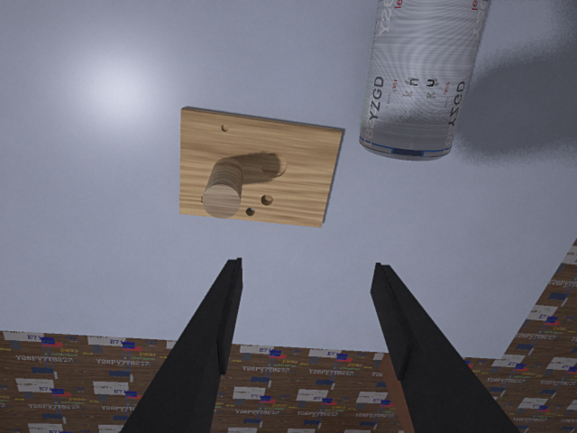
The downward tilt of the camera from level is 63°.
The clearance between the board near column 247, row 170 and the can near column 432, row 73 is 0.017 m.
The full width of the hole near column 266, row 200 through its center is 0.012 m.
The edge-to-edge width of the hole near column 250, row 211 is 0.009 m.
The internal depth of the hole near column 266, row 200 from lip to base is 0.009 m.
